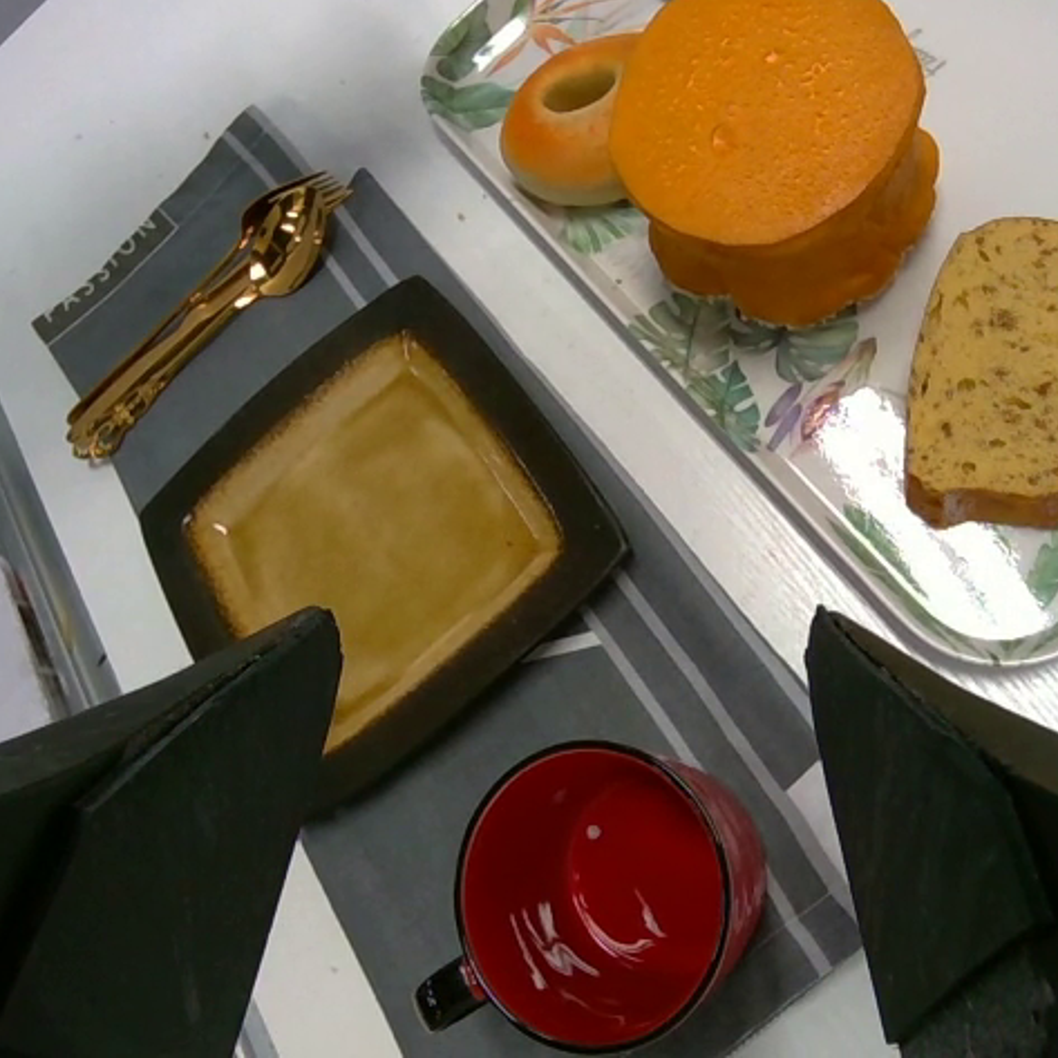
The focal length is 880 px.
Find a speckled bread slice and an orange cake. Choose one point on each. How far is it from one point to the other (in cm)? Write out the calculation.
Speckled bread slice: pixel (1023, 363), depth ≈ 31.9 cm
Orange cake: pixel (777, 121), depth ≈ 30.9 cm
Difference across the image ≈ 12.4 cm
Depth difference = 31.9 - 30.9 = 1.0 cm
Straight-line distance = sqrt(difference across the image^2 + depth difference^2) = sqrt(12.4^2 + 1.0^2) = 12.4 cm
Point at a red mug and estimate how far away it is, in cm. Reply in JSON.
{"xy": [596, 891], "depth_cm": 33.2}
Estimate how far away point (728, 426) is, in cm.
37.4
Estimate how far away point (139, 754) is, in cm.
8.4
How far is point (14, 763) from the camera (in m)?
0.079
